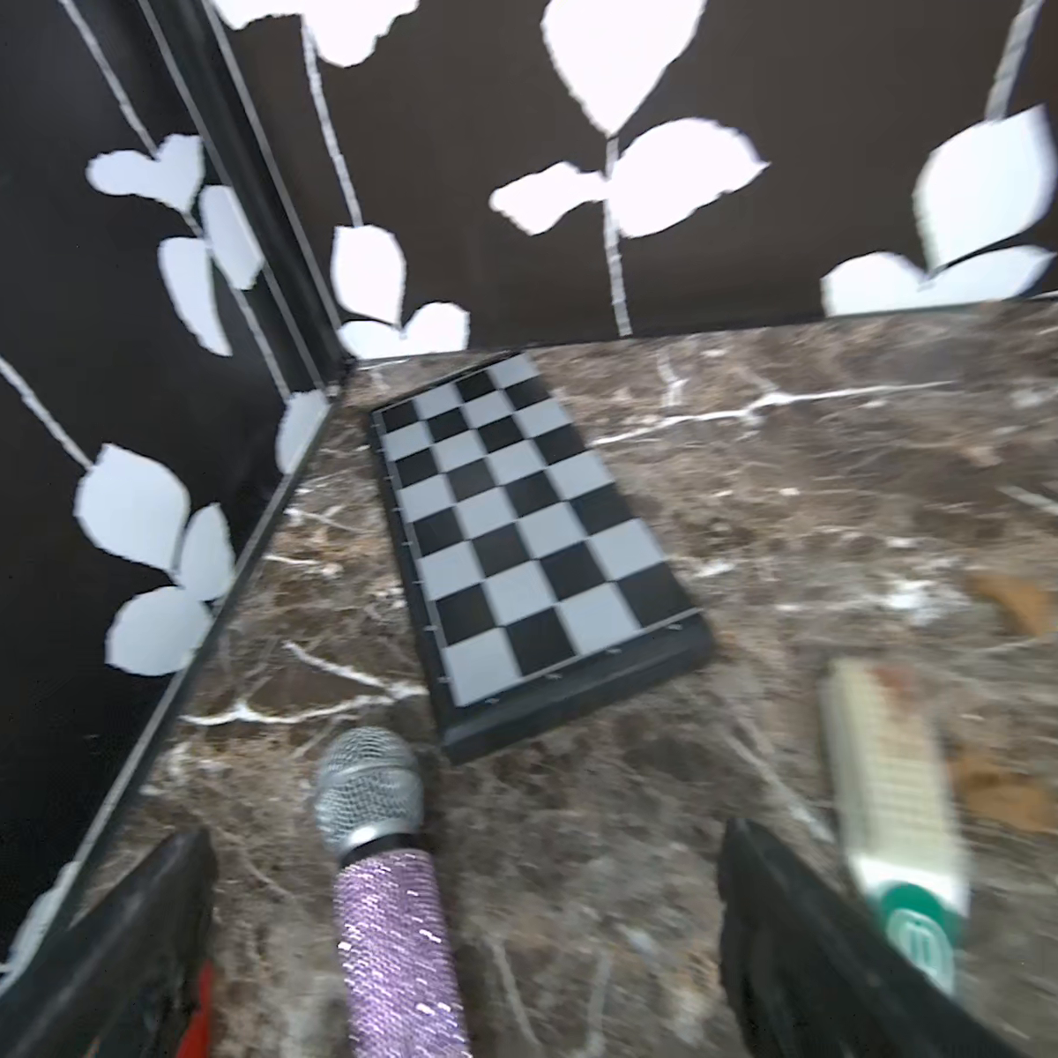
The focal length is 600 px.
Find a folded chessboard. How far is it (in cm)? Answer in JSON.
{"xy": [521, 540], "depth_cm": 34.5}
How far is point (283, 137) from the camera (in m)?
0.485
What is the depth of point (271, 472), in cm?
54.0
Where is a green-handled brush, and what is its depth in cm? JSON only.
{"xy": [894, 797], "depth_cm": 22.2}
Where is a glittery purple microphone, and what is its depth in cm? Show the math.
Location: (389, 898)
Edge pixels: (334, 905), (439, 888)
Span in the image = sqrt((439 - 334)**2 + (905 - 888)**2) = 106 px
Real span ~ 4.1 cm
Depth = focal length * real span / span in the image = 600 * 4.1 / 106 = 23.2 cm
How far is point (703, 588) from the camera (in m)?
0.330
